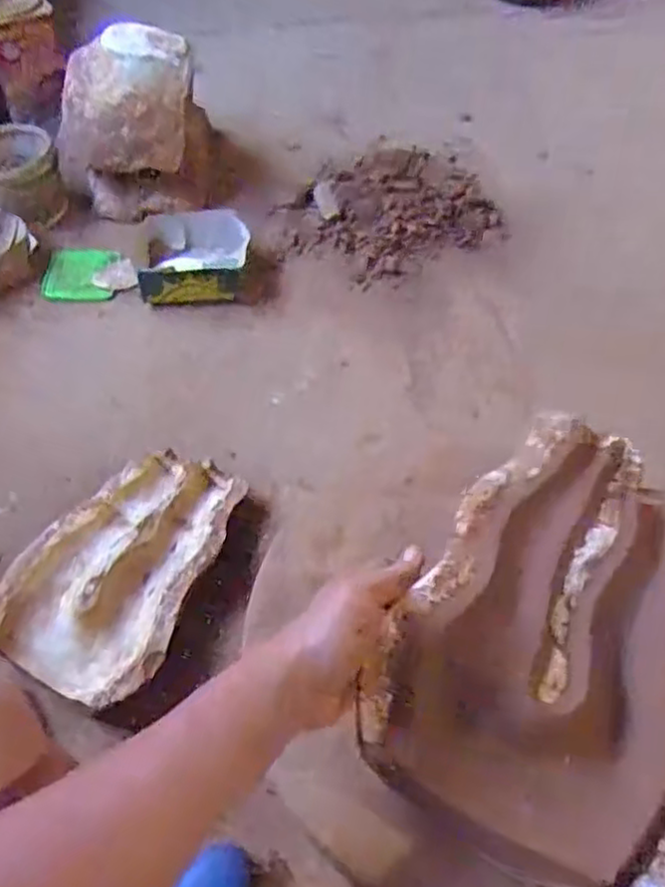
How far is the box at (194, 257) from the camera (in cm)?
126.5
